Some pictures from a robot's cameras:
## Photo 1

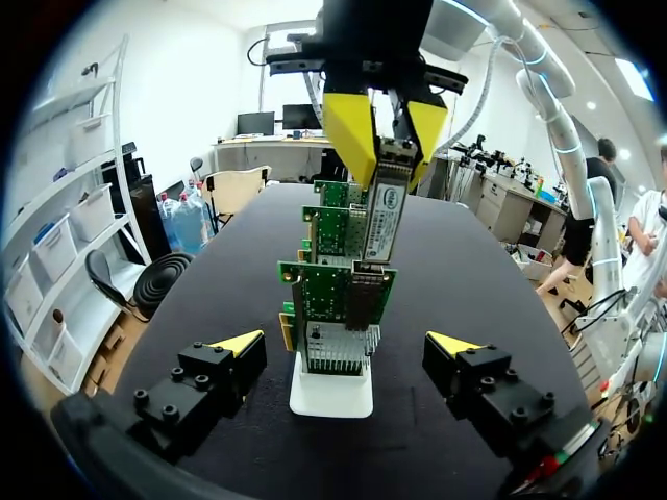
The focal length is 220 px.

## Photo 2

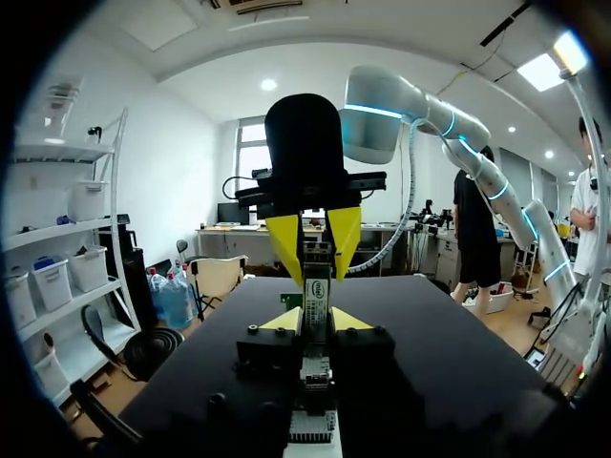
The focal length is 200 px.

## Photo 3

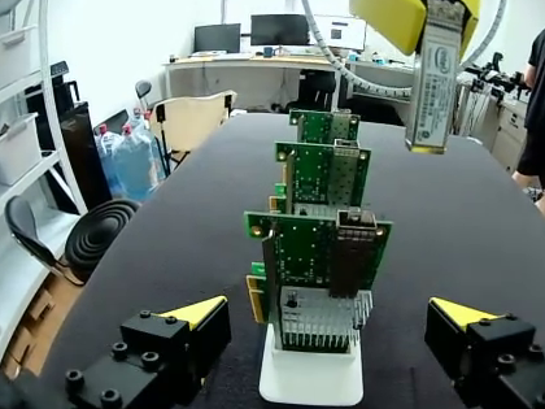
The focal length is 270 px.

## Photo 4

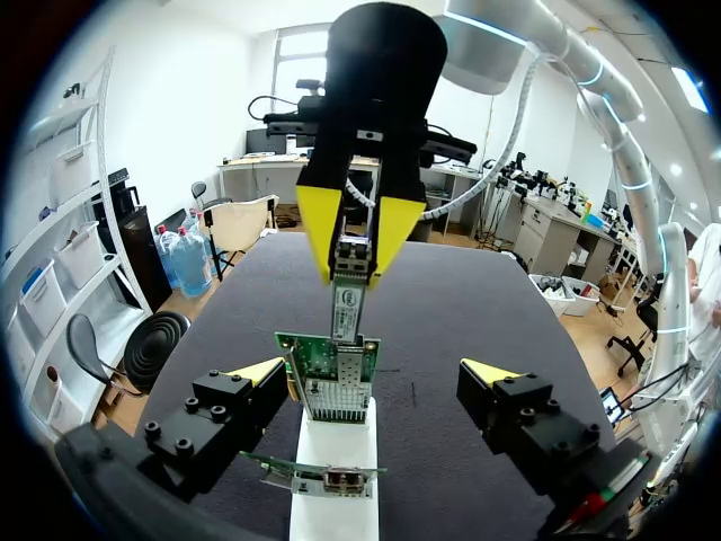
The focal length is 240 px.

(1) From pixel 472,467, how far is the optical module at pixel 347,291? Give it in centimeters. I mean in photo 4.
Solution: 23.8
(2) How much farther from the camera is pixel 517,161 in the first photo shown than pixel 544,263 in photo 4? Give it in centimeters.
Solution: 66.3
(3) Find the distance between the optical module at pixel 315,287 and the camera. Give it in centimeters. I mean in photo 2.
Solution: 12.0
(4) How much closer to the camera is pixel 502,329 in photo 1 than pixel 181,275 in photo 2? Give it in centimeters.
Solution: 128.2
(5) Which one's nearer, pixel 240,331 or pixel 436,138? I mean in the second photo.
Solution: pixel 240,331
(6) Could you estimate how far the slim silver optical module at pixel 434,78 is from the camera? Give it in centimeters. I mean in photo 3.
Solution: 6.9
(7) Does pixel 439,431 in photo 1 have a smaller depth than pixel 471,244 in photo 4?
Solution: Yes.
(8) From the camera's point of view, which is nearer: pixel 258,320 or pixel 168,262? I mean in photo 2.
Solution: pixel 258,320
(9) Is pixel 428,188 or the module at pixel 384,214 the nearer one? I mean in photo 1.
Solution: module at pixel 384,214
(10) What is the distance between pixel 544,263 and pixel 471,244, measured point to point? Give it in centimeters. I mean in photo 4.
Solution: 107.6
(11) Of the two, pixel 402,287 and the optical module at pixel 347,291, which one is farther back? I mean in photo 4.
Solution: pixel 402,287
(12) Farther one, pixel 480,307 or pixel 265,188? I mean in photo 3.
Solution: pixel 265,188
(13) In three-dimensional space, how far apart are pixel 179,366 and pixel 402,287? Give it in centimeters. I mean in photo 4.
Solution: 39.7
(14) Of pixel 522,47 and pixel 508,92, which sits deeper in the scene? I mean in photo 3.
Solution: pixel 522,47
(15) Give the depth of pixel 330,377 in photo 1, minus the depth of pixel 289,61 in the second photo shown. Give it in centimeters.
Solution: -135.8
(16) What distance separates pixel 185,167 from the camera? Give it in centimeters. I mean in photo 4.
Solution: 159.4
